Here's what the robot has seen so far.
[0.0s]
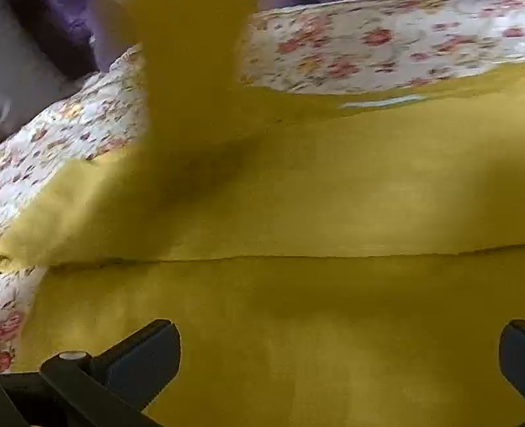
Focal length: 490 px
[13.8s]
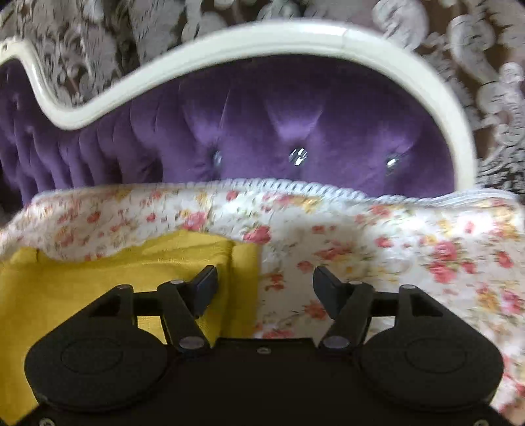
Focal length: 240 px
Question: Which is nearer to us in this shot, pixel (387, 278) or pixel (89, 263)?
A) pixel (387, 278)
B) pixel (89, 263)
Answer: A

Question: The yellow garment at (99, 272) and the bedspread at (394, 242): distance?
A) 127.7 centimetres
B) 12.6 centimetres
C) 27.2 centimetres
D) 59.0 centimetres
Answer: C

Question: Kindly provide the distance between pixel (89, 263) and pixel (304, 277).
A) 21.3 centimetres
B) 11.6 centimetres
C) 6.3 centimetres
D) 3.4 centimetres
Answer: A

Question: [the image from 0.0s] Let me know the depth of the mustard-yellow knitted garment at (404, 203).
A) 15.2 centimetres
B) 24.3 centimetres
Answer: B

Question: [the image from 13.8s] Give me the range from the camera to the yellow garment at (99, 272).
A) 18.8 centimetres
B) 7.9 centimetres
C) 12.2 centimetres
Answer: A

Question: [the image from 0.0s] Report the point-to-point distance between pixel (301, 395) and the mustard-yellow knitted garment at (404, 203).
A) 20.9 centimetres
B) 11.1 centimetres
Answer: B

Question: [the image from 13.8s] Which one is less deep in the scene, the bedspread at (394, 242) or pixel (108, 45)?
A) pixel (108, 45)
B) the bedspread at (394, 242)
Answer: B

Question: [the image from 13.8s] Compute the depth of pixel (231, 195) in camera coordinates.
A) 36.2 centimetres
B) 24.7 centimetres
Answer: B

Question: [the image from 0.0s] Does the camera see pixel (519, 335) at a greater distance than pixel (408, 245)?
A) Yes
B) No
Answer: B

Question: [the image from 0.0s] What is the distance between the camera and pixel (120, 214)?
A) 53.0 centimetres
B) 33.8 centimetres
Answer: B

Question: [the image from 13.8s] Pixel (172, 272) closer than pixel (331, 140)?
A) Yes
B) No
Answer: A

